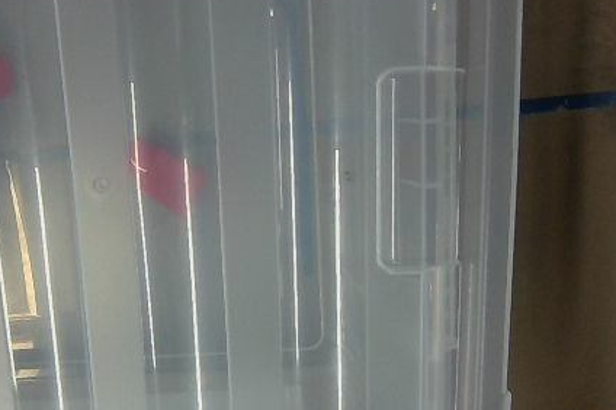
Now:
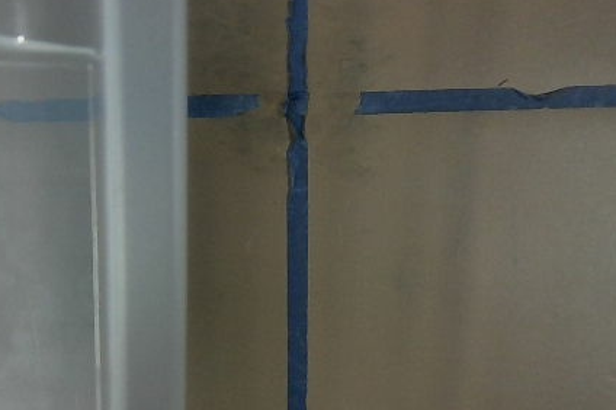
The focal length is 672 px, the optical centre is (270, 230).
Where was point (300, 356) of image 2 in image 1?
out of view
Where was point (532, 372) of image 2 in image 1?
out of view
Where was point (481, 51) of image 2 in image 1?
out of view
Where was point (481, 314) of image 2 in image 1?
out of view
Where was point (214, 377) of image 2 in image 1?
[588, 291]
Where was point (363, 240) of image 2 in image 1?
out of view
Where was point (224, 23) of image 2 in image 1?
[606, 44]
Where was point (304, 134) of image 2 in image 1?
out of view
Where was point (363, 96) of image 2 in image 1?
out of view
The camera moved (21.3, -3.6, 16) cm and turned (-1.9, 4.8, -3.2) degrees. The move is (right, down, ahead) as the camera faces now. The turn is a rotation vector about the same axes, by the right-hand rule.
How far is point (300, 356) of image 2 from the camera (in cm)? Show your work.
In image 1: out of view, so can't triangulate
Estimated depth ≈ 33.9 cm
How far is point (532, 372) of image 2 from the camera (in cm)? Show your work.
In image 1: out of view, so can't triangulate
Estimated depth ≈ 35.1 cm
